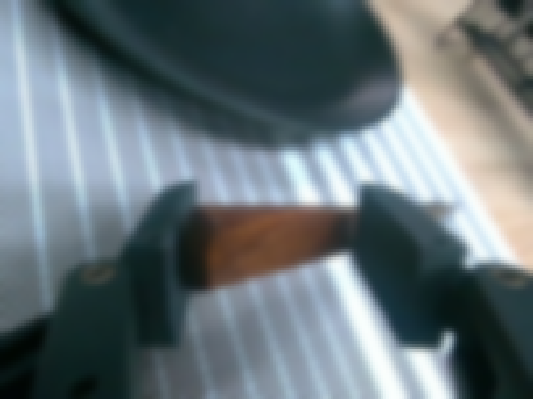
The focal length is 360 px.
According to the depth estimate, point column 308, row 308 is 13.8 cm from the camera.
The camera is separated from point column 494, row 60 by 40.6 cm.
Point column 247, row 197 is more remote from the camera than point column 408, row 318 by 6.9 cm.
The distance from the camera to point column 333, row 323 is 14.1 cm.
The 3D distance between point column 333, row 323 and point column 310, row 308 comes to 1.1 cm.
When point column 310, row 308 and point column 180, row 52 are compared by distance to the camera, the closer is point column 310, row 308.
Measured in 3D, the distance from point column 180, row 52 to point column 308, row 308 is 12.9 cm.
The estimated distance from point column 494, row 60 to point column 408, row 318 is 42.8 cm.
